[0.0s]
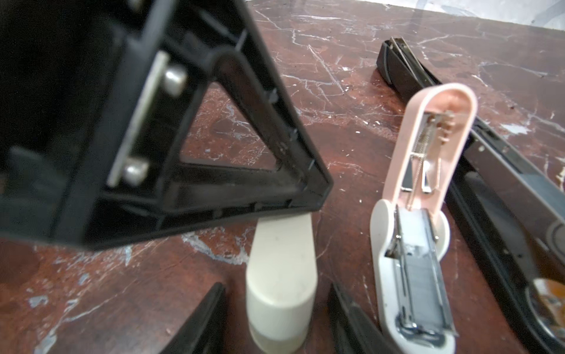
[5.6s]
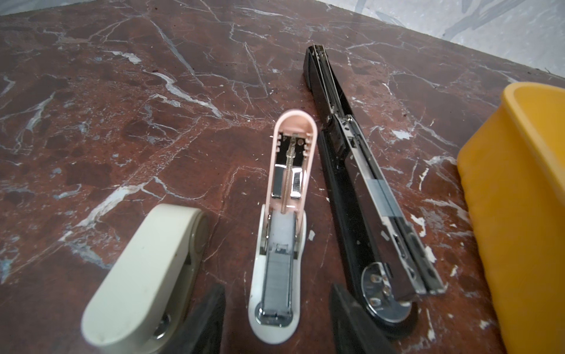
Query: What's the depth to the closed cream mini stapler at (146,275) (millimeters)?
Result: 82
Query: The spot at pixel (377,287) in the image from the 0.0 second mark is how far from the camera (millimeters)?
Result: 98
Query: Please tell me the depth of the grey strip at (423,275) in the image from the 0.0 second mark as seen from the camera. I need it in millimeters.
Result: 88
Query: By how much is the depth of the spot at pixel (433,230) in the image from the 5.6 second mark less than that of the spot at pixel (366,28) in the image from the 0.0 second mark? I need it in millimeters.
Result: 209
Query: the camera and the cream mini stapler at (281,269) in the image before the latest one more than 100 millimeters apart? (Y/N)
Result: N.
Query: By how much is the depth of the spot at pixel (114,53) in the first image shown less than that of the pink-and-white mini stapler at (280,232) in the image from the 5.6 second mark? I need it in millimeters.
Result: 82
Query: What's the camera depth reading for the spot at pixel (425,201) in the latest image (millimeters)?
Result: 165
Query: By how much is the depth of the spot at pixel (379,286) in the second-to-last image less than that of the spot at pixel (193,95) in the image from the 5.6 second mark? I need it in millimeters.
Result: 122
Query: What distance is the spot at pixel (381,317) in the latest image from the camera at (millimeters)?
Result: 106
